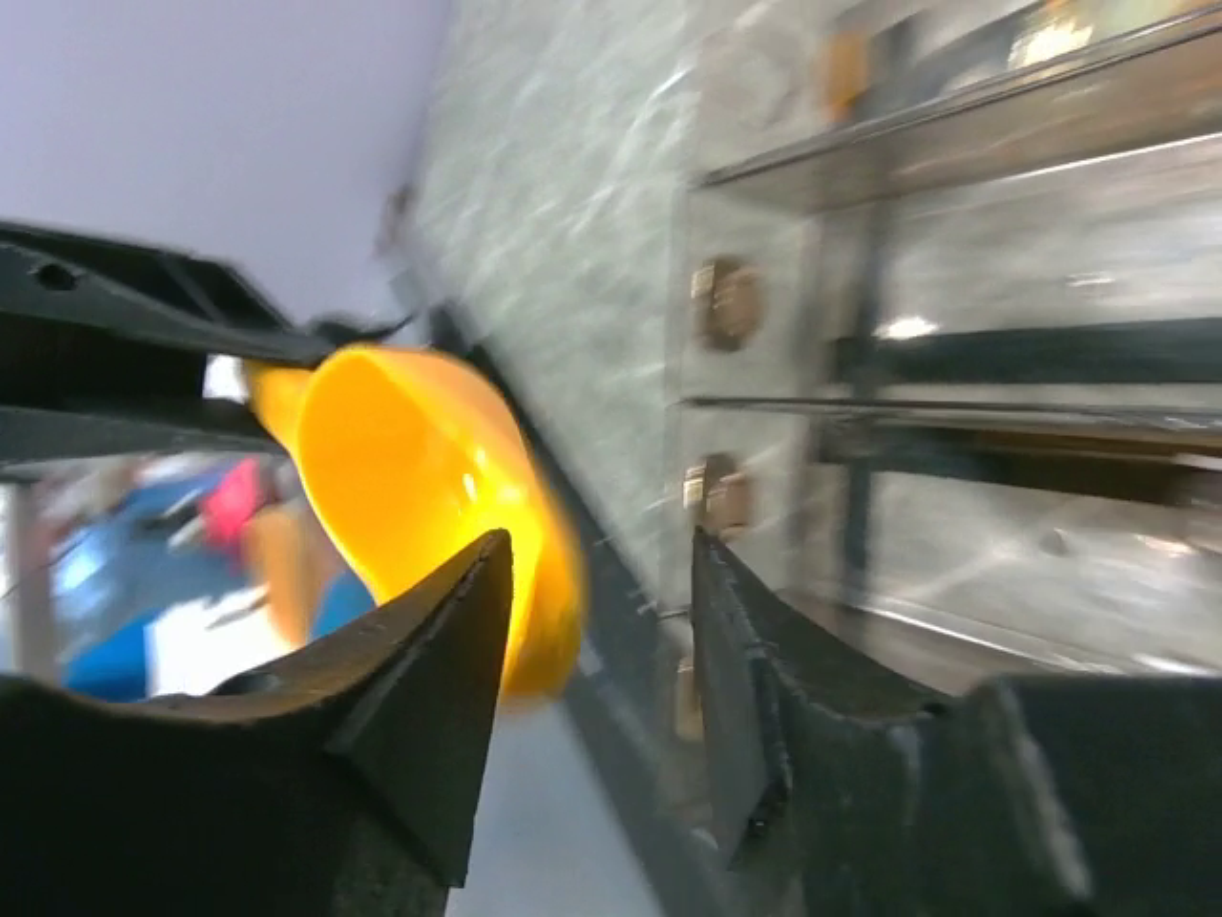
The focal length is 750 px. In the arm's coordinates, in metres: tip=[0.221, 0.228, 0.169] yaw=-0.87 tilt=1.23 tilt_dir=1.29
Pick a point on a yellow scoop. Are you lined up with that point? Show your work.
Yellow scoop: pixel (409, 453)
Going straight down, the gripper lands at: (599, 547)
Gap right in the image ~ -0.075 m
Gap up in the image ~ 0.020 m
Image right, in the arm's axes = (cos(yaw), sin(yaw)) = (cos(-0.87), sin(-0.87)) = (0.645, -0.764)
Image up, in the arm's axes = (-sin(yaw), cos(yaw)) = (0.764, 0.645)
Move = gap right * image right + gap up * image up = -0.075 * (0.645, -0.764) + 0.020 * (0.764, 0.645) = (-0.033, 0.070) m
Target = tip + move = (0.221, 0.228) + (-0.033, 0.070) = (0.188, 0.298) m
Distance to move = sqrt((-0.033)**2 + 0.070**2) = 0.077 m
Lined up (within 0.02 m)? 0.077 >= 0.02, so no
